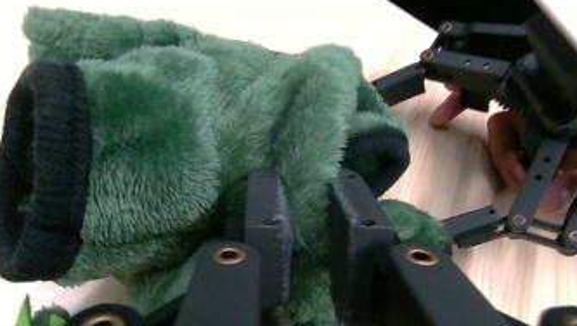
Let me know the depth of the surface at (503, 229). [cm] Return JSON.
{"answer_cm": 18.7}
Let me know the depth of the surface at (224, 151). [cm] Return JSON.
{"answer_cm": 9.9}
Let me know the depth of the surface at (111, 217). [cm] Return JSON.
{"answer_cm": 9.8}
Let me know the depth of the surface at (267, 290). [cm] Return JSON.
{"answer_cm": 7.7}
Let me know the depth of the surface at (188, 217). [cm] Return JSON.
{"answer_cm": 9.1}
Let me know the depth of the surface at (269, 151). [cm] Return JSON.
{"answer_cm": 10.1}
